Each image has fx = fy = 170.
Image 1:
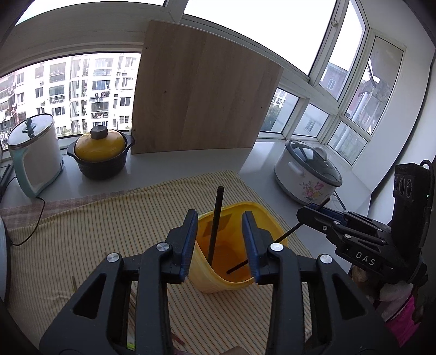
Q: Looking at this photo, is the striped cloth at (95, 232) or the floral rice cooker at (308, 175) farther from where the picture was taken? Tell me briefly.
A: That would be the floral rice cooker.
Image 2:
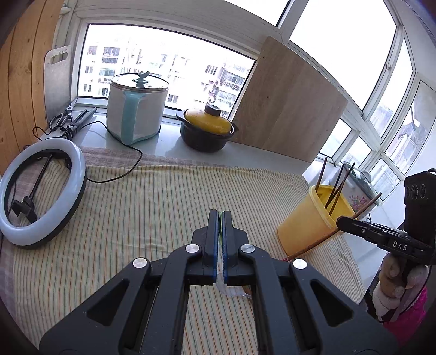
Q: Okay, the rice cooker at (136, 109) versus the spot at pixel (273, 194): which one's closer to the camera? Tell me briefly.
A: The rice cooker at (136, 109), it seems.
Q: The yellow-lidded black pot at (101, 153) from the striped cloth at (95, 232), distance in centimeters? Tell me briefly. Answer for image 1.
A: I'd say 18.3 cm.
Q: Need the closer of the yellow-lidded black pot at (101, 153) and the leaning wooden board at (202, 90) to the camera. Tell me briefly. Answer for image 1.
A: The yellow-lidded black pot, I think.
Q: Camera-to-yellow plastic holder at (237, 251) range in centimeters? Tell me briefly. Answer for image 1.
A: Depth: 33.2 cm.
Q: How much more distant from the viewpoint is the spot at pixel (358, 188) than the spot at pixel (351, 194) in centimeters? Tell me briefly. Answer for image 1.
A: The spot at pixel (358, 188) is farther by 16.2 cm.
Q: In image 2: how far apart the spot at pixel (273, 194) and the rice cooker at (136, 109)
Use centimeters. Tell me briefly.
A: That's roughly 41.9 cm.
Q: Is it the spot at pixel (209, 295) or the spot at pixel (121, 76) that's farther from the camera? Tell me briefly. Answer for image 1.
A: That would be the spot at pixel (121, 76).
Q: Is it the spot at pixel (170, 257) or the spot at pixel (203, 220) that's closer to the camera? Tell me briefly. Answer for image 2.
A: The nearer one is the spot at pixel (170, 257).
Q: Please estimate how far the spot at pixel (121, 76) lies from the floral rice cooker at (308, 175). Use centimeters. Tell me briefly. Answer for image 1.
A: It's about 67.2 cm.
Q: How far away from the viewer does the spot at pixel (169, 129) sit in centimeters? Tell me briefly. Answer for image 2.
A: It's 51.5 cm away.
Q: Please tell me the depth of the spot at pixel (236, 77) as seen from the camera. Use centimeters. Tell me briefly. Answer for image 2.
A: 55.7 cm, roughly.
